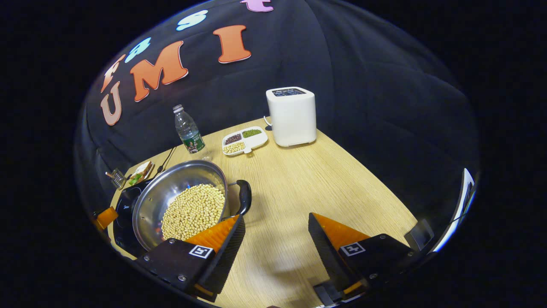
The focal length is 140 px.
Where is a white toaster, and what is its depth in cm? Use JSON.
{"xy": [292, 115], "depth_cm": 33.0}
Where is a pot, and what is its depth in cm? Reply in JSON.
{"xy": [171, 184], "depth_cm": 27.8}
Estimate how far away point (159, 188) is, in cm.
25.2
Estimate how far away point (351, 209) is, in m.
0.20
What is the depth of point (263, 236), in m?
0.19
